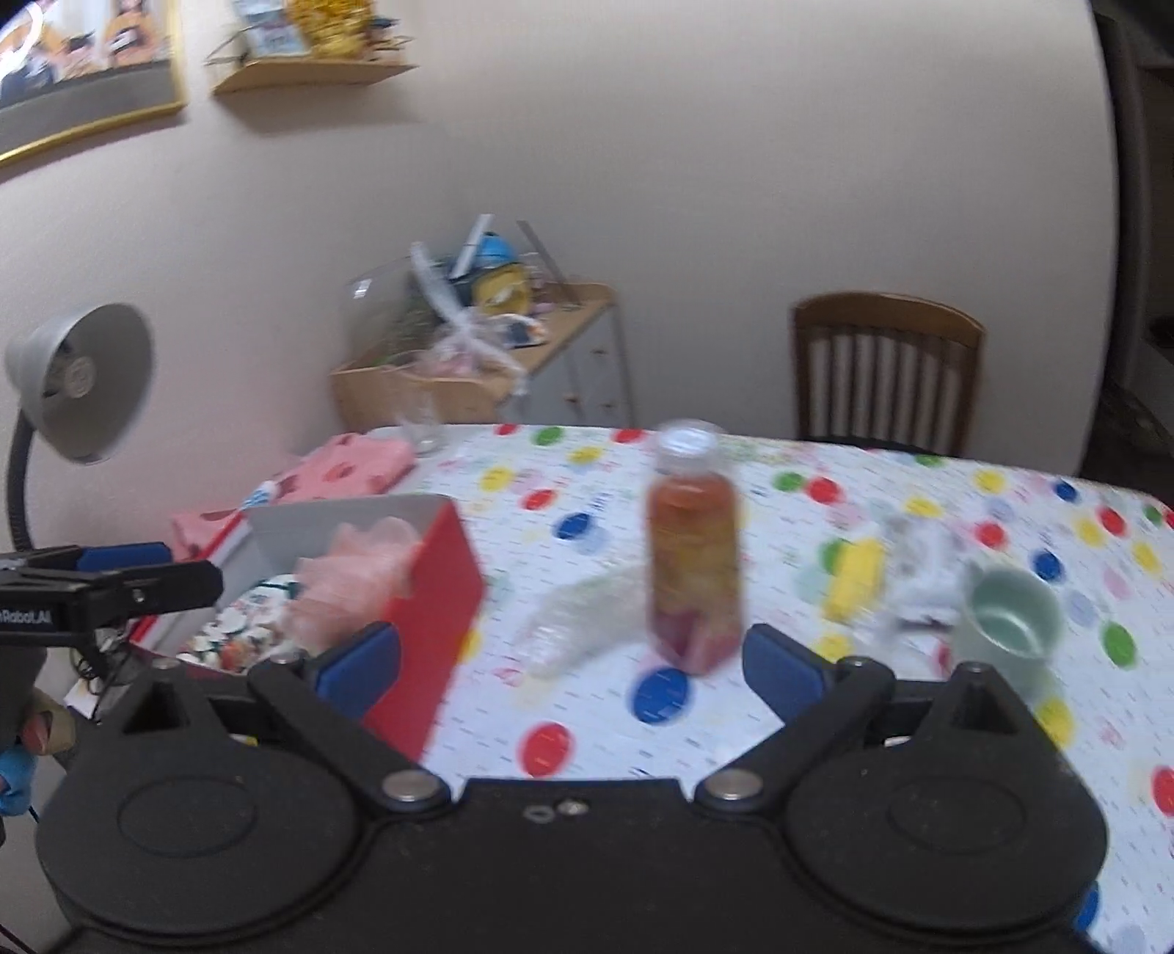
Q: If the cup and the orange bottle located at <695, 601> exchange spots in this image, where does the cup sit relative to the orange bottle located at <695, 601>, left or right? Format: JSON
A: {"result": "left"}
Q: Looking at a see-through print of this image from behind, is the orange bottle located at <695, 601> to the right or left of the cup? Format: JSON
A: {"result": "right"}
